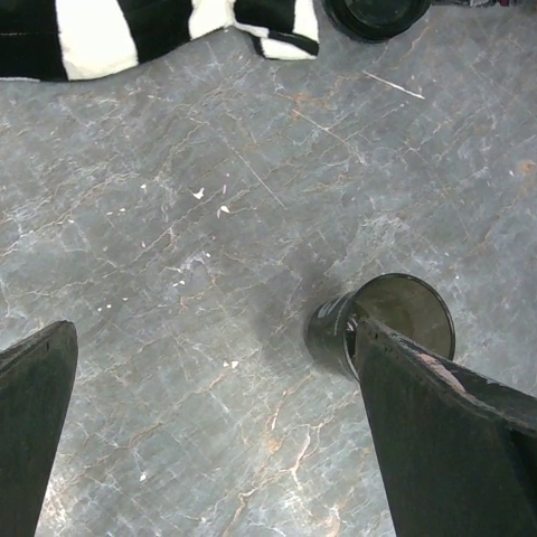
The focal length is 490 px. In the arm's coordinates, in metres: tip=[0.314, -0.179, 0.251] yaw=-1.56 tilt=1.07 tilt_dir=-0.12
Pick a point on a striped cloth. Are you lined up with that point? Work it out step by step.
Striped cloth: pixel (39, 39)
Going straight down, the gripper lands at: (143, 345)
Gap right in the image ≈ -0.084 m
Gap up in the image ≈ 0.215 m
Image right, in the arm's axes = (cos(yaw), sin(yaw)) = (cos(-1.56), sin(-1.56)) = (0.011, -1.000)
Image up, in the arm's axes = (-sin(yaw), cos(yaw)) = (1.000, 0.011)
Move = gap right * image right + gap up * image up = -0.084 * (0.011, -1.000) + 0.215 * (1.000, 0.011) = (0.214, 0.086) m
Target = tip + move = (0.314, -0.179) + (0.214, 0.086) = (0.528, -0.093) m
Distance to move = sqrt(0.214^2 + 0.086^2) = 0.231 m
Lined up (within 0.02 m)? 0.231 >= 0.02, so no
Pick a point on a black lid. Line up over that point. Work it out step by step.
Black lid: pixel (388, 22)
Going straight down, the gripper lands at: (143, 345)
Gap right in the image ≈ 0.218 m
Gap up in the image ≈ 0.298 m
Image right, in the arm's axes = (cos(yaw), sin(yaw)) = (cos(-1.56), sin(-1.56)) = (0.011, -1.000)
Image up, in the arm's axes = (-sin(yaw), cos(yaw)) = (1.000, 0.011)
Move = gap right * image right + gap up * image up = 0.218 * (0.011, -1.000) + 0.298 * (1.000, 0.011) = (0.300, -0.215) m
Target = tip + move = (0.314, -0.179) + (0.300, -0.215) = (0.614, -0.394) m
Distance to move = sqrt(0.300^2 + (-0.215)^2) = 0.369 m
Already lined up (within 0.02 m)? 0.369 >= 0.02, so no
